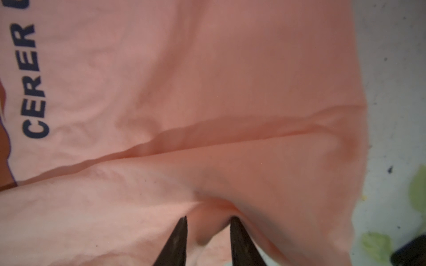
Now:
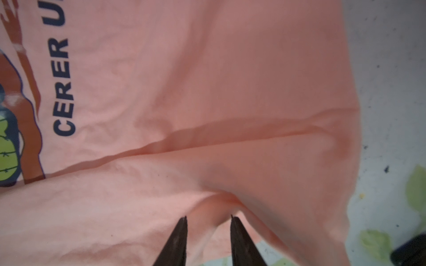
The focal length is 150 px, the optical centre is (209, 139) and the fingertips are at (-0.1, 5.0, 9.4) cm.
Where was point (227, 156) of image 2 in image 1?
[221, 159]
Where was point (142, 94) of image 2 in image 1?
[124, 90]
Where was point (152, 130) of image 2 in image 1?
[137, 130]
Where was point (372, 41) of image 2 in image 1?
[381, 31]
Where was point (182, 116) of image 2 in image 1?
[171, 114]
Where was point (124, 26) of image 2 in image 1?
[101, 9]
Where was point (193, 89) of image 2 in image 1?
[182, 84]
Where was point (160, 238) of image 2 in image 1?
[149, 247]
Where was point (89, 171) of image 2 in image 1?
[66, 177]
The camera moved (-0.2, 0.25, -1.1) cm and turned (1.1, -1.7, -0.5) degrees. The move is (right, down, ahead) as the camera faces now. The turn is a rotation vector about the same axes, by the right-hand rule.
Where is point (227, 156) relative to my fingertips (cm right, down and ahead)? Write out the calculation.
Match in image 1: (221, 159)
Lens distortion: small
Without the rotation = (221, 159) rotated by (-1.1, 1.7, 0.5) degrees = (225, 162)
Parallax in y = 162 - 156 = 6 px, too small to triangulate
Depth by eye ≈ 11.3 cm
Right of the camera = (x - centre x) × depth / focal length = (227 - 209) × 11.3 / 150 = 1.4 cm
Down from the camera = (y - centre y) × depth / focal length = (156 - 139) × 11.3 / 150 = 1.3 cm
From the fingertips = (right, down, depth) - fingertips = (1.4, 1.3, 11.3) - (-0.1, 5.0, 9.4) = (1.5, -3.7, 1.9) cm
Is that point where the fingertips would close? no
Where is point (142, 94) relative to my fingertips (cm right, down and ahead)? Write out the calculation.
Match in image 1: (124, 90)
Lens distortion: small
Without the rotation = (124, 90) rotated by (-1.1, 1.7, 0.5) degrees = (131, 93)
Parallax in x = 131 - 142 = -11 px
Pixels from centre = 131 - 209 = -78 px
Depth = (focal length × move right - pixels from centre × move ahead) / parallax = (150 × (-0.2) - (-78) × (-1.1)) / (-11) = (-30 - 85.8) / (-11) = -115.8 / (-11) = 10.5 cm
Right of the camera ≈ -4.7 cm
Down from the camera ≈ -3.0 cm
From the fingertips = (right, down, depth) - fingertips = (-4.7, -3.0, 10.5) - (-0.1, 5.0, 9.4) = (-4.6, -8.0, 1.1) cm
Is that point where the fingertips would close? no
